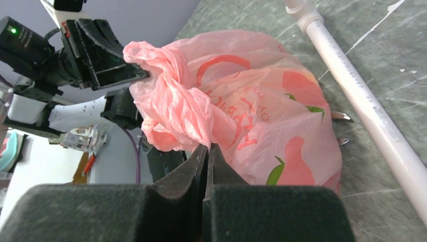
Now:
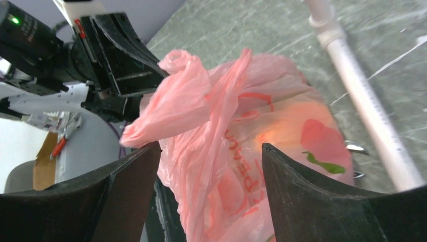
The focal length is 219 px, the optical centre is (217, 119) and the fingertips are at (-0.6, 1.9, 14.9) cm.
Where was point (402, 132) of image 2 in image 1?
[381, 95]
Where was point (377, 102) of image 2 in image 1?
[352, 69]
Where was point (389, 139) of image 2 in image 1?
[365, 99]
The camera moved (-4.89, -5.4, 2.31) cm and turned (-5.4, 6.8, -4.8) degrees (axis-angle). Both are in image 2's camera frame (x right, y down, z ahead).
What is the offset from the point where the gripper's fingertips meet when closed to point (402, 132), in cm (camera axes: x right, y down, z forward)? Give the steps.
Match in image 1: (381, 95)
Lens distortion: small
With the camera's turn undone = (381, 95) rotated by (5.4, -6.8, 4.8) degrees = (347, 88)
Parallax in x = 347 - 402 = -55 px
Pixels from centre = 347 - 217 = 130 px
Depth = (focal length * move right - pixels from centre * move ahead) / parallax = (219 * (-4.89) - 130 * 2.31) / (-55) = (-1070.91 - 300.3) / (-55) = -1371.21 / (-55) = 24.9 cm
Right of the camera ~ 21.3 cm
Down from the camera ~ 1.5 cm
Offset = (right, down, depth) - fingertips = (21.3, 1.5, 24.9) - (-0.6, 1.9, 14.9) = (21.9, -0.4, 10.0) cm
Would closing now pinch that exact spot? no
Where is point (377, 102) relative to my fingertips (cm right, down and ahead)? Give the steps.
Match in image 1: (352, 69)
Lens distortion: small
With the camera's turn undone = (352, 69) rotated by (5.4, -6.8, 4.8) degrees = (325, 61)
Parallax in x = 325 - 377 = -52 px
Pixels from centre = 325 - 217 = 108 px
Depth = (focal length * move right - pixels from centre * move ahead) / parallax = (219 * (-4.89) - 108 * 2.31) / (-52) = (-1070.91 - 249.48) / (-52) = -1320.39 / (-52) = 25.4 cm
Right of the camera ~ 18.8 cm
Down from the camera ~ -2.1 cm
Offset = (right, down, depth) - fingertips = (18.8, -2.1, 25.4) - (-0.6, 1.9, 14.9) = (19.4, -4.0, 10.5) cm
Would closing now pinch that exact spot? no
